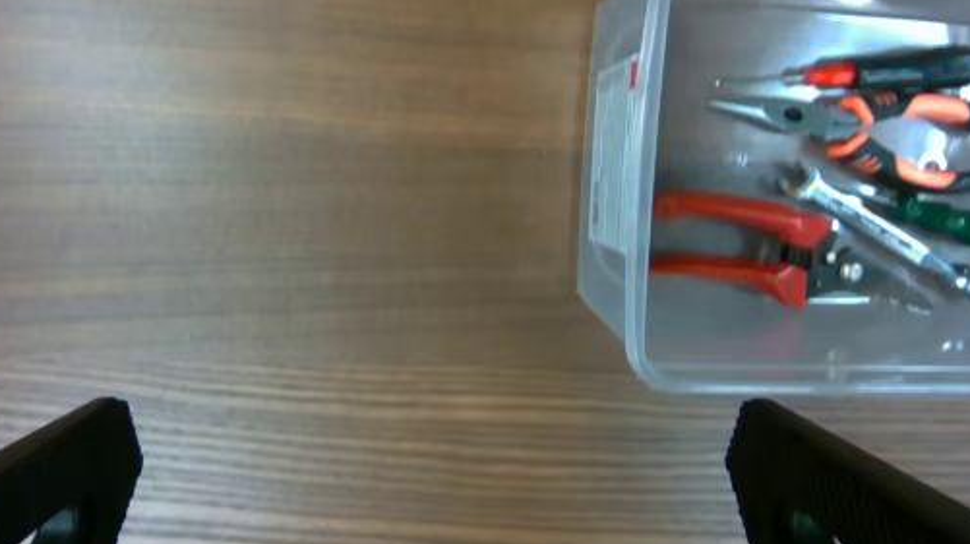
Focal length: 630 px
how far do the fingers have to go forward to get to the screwdriver located at (947, 66)
Measure in m.
Answer:
0.263 m
Tell me whether the screwdriver located at (947, 66) is left or right of the end effector.
Answer:
Right
